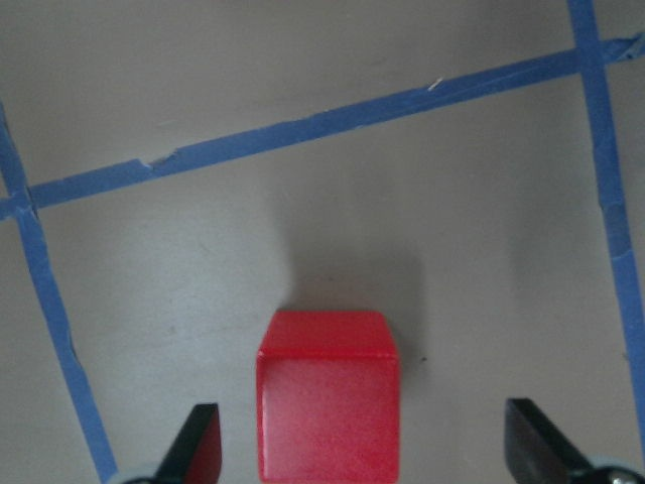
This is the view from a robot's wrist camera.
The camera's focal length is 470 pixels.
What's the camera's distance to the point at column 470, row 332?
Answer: 8.1 in
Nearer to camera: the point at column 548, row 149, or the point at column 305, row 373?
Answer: the point at column 305, row 373
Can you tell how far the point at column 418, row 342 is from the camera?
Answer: 8.2 in
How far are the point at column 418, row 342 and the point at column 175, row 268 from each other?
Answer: 4.4 in
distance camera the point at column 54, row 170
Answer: 7.8 in
